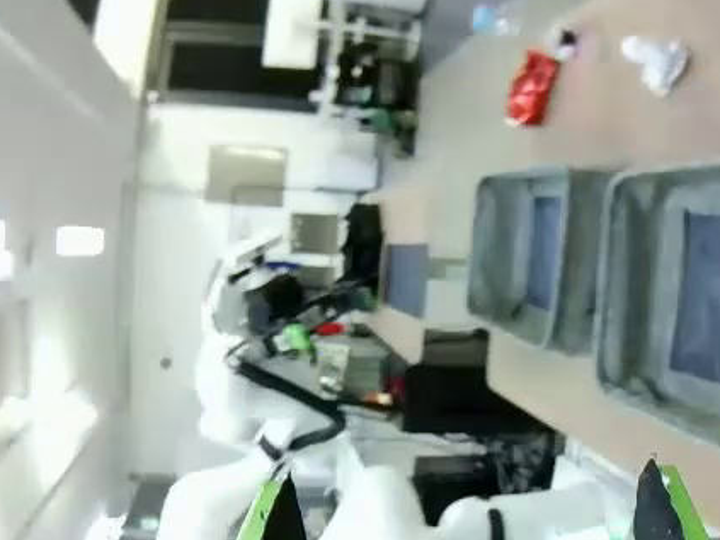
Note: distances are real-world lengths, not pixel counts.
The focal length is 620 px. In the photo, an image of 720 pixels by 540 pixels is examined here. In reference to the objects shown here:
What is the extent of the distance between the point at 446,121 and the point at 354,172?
1.739 m

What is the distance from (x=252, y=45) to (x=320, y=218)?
1.697 metres

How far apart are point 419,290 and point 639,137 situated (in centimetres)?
139.3

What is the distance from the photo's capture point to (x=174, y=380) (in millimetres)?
5618

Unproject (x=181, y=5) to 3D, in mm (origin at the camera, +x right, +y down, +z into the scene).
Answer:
(-1632, -2369, 5105)

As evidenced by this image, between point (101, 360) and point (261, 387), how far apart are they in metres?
4.223

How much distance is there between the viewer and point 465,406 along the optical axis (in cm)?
197.4

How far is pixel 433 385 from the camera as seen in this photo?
6.350 ft

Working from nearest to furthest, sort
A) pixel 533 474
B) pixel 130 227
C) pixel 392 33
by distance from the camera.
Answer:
1. pixel 533 474
2. pixel 392 33
3. pixel 130 227

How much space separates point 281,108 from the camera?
5.411 meters

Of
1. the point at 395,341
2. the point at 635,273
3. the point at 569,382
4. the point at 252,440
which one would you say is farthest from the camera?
the point at 395,341

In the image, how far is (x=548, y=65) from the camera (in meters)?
0.856

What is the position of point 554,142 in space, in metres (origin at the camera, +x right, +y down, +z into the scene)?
(0.275, -0.187, 0.854)

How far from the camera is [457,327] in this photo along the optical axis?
2.065 metres

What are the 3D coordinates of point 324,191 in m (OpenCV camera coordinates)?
(-0.329, -0.711, 5.613)

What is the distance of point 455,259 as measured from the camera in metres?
1.899

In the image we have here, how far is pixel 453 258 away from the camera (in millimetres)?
1894

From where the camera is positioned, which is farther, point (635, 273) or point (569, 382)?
point (569, 382)

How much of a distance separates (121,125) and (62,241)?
5.307 feet

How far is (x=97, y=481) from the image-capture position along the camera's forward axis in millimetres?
4210

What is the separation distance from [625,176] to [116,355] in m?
5.074

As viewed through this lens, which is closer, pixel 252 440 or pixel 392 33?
pixel 252 440

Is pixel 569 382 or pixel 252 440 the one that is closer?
pixel 569 382
